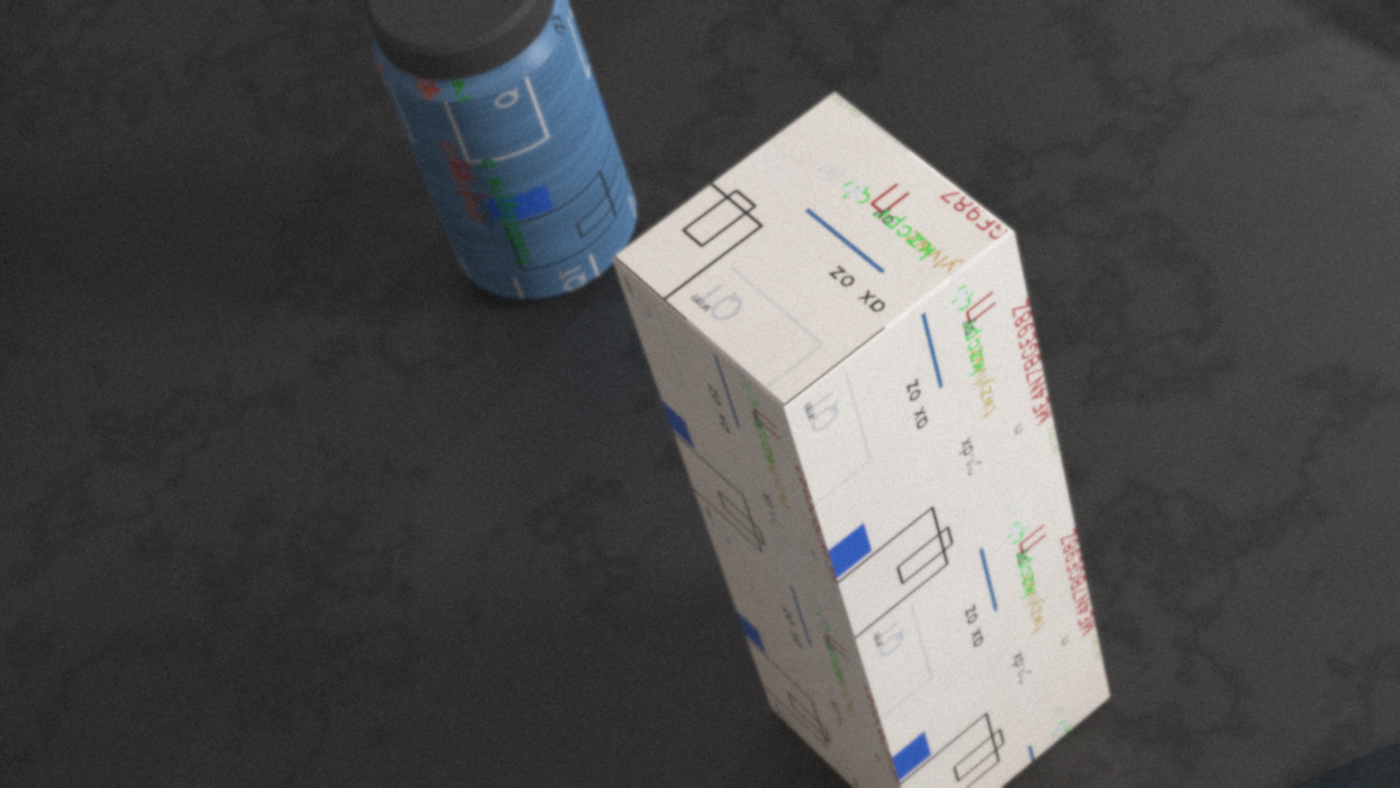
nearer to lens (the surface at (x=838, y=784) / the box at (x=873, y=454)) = box at (x=873, y=454)
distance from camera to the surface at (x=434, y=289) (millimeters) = 1096
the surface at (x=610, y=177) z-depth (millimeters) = 1062
